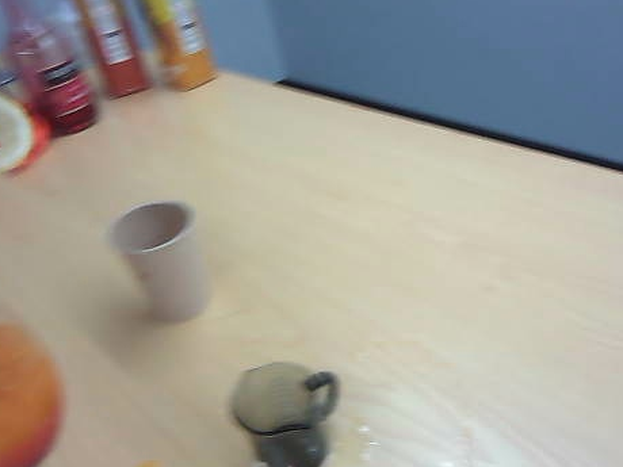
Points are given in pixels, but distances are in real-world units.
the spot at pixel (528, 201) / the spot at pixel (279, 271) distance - 10.5 inches
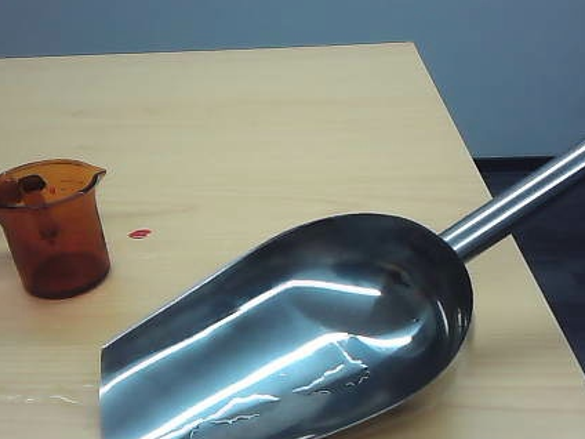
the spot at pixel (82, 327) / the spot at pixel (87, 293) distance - 1.2 inches
